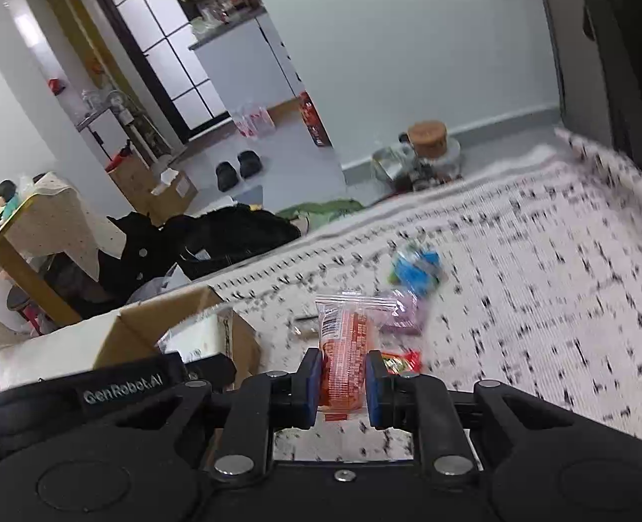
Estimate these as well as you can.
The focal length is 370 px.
(1) What's the length of the vector from the spot at x=213, y=375 to the spot at x=259, y=266?
[A] 351 millimetres
[B] 498 millimetres
Solution: [A]
(2) What's the depth to the spot at x=259, y=266?
[A] 852 millimetres
[B] 156 millimetres
[C] 274 millimetres
[D] 484 millimetres
Solution: [D]
(3) Report the depth value at the spot at x=395, y=181.
[A] 1198 millimetres
[B] 1683 millimetres
[C] 852 millimetres
Solution: [A]
(4) I'm trying to figure out if the spot at x=60, y=58 or the spot at x=213, y=375 is closer to the camera. Which?
[A] the spot at x=60, y=58
[B] the spot at x=213, y=375
Solution: [B]
(5) Quick one: how much further out is the spot at x=233, y=7 than the spot at x=597, y=479?
[A] 1954 millimetres
[B] 1297 millimetres
Solution: [A]
